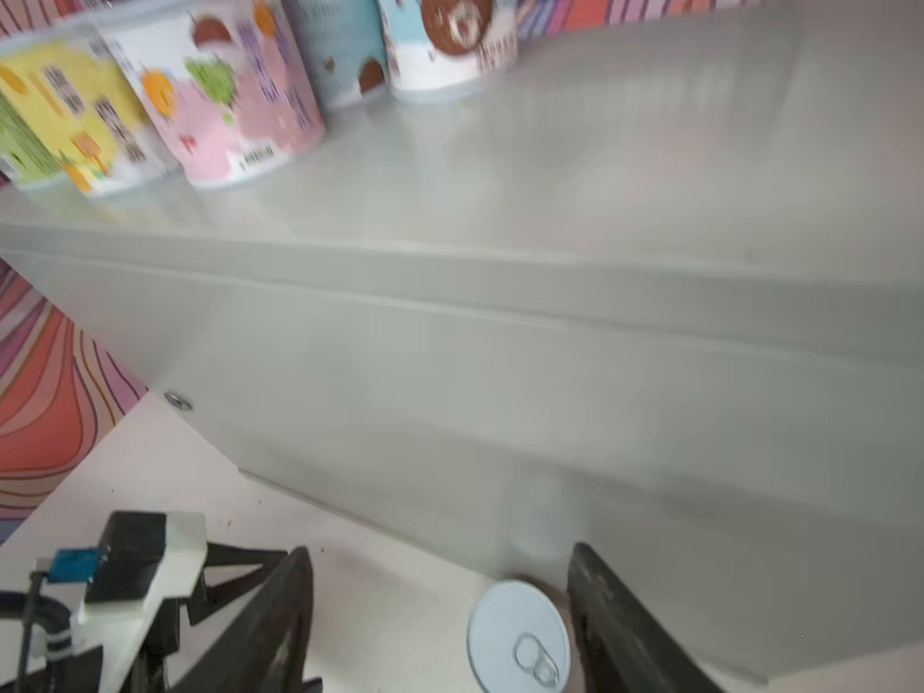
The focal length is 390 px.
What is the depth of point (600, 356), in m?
0.12
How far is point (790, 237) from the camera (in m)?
0.09
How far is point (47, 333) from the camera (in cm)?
57.4
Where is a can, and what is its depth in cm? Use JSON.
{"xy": [450, 39], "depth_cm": 19.0}
